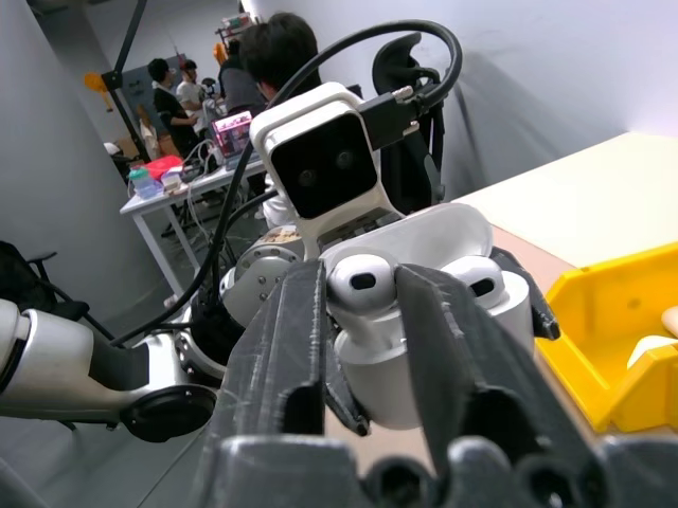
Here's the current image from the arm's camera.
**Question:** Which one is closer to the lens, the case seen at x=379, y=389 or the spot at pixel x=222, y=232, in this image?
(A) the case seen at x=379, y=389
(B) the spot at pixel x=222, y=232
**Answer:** (A)

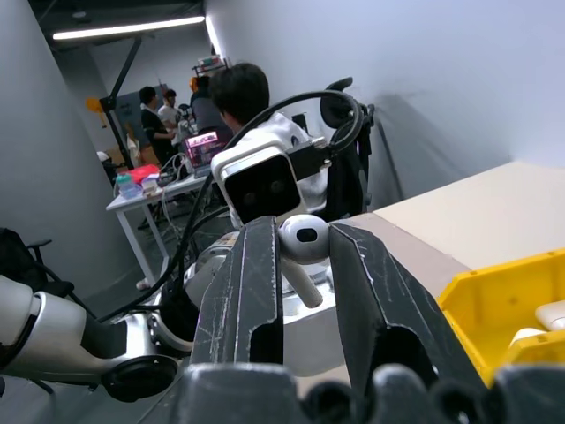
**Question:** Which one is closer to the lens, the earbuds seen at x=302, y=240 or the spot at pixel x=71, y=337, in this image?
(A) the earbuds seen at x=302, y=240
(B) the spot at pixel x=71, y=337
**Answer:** (A)

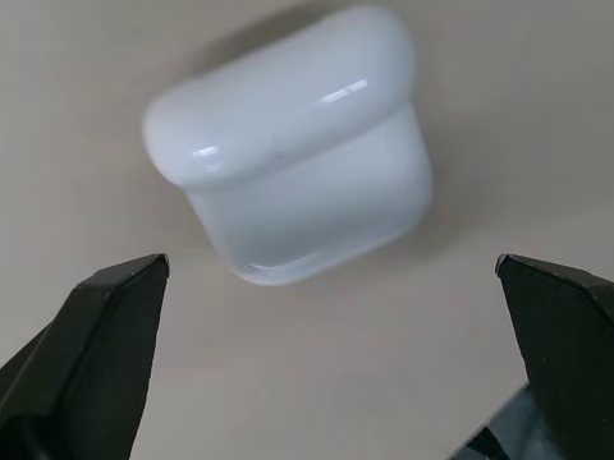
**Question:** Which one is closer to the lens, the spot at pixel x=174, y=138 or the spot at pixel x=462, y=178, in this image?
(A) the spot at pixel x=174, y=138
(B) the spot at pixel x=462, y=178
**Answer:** (A)

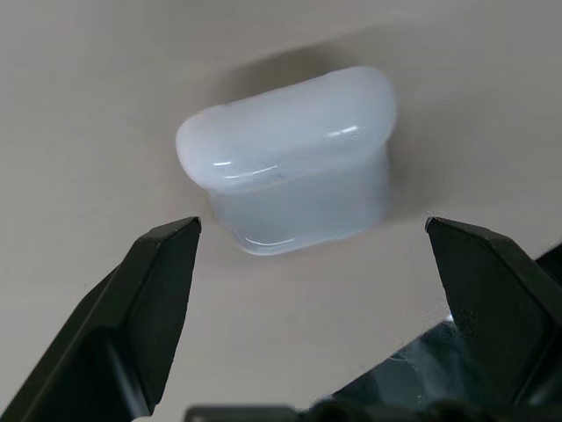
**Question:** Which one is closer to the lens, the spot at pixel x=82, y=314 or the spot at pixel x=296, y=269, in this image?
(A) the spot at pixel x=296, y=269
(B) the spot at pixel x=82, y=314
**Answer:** (B)

